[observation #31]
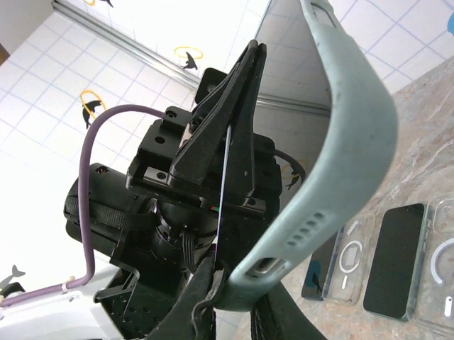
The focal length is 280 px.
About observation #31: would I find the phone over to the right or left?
right
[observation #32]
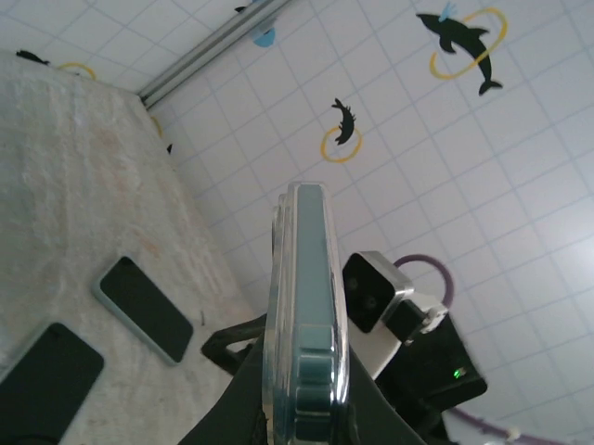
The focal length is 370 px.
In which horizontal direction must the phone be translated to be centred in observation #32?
right
